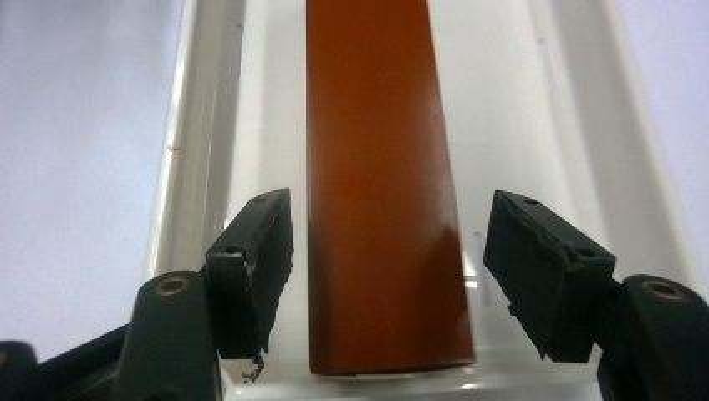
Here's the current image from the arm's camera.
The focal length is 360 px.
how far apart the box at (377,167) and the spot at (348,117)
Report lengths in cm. ~2.1 centimeters
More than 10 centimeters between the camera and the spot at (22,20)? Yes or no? Yes
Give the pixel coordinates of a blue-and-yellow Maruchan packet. Not in frame
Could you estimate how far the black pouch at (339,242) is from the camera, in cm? No black pouch in view
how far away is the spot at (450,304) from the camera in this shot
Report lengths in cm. ~10.9 centimeters
